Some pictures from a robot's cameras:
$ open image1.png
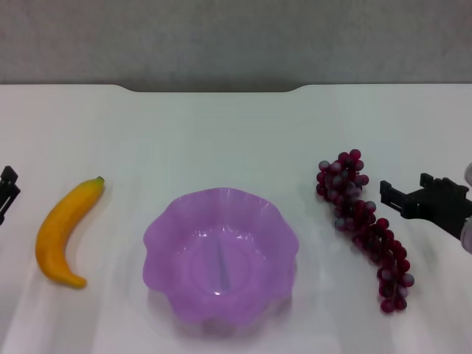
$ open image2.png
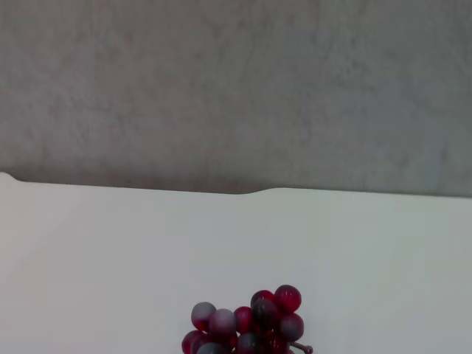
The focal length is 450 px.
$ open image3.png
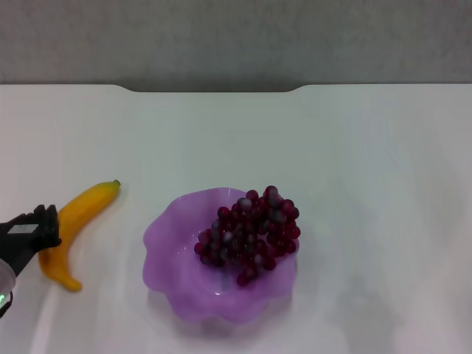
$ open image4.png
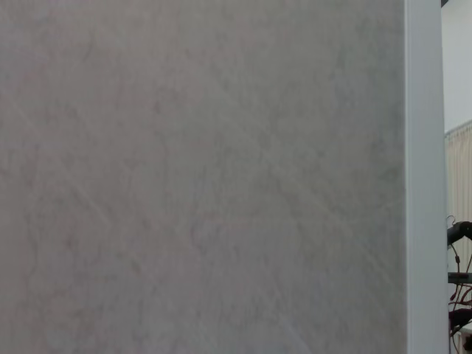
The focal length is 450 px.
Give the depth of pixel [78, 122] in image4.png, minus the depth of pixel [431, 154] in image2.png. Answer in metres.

0.127 m

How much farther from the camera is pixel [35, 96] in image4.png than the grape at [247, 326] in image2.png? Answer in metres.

0.314 m

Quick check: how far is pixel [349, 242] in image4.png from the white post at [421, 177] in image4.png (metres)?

about 0.135 m

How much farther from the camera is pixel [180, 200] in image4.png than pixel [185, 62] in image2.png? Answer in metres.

0.099 m

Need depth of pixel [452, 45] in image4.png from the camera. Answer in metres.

about 3.314 m

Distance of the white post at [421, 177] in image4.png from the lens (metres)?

about 0.612 m

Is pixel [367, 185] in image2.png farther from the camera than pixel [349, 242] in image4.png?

no

